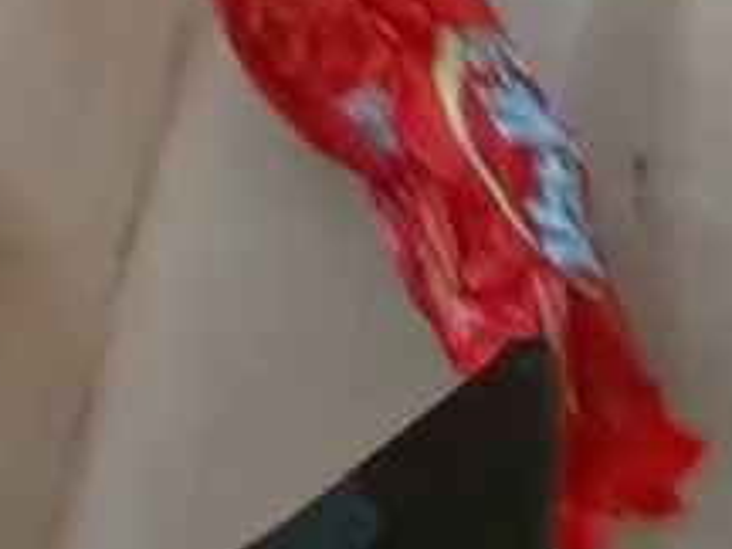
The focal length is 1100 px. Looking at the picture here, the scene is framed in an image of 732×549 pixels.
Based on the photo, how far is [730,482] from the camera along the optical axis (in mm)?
143

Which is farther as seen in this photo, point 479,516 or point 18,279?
point 18,279

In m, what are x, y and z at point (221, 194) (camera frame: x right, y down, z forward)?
(-0.017, -0.010, 0.140)

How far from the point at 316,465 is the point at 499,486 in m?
0.069

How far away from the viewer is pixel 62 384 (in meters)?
0.141

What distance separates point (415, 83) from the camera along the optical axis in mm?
124

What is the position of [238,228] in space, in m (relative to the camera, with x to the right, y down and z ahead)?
(-0.015, -0.006, 0.141)

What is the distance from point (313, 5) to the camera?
0.411ft

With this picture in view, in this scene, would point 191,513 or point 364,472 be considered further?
point 191,513

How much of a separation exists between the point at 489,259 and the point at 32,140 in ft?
0.186

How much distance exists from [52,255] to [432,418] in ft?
0.225

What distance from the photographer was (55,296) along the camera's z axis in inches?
5.54

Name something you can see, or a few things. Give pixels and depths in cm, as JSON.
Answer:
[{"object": "red candy", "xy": [449, 157], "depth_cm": 12.4}]

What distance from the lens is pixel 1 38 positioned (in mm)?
139

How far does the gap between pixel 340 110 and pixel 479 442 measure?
55 millimetres

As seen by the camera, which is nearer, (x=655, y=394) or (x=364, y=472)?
(x=364, y=472)

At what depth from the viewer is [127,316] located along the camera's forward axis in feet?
0.463

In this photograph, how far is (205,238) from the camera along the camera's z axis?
0.461 feet
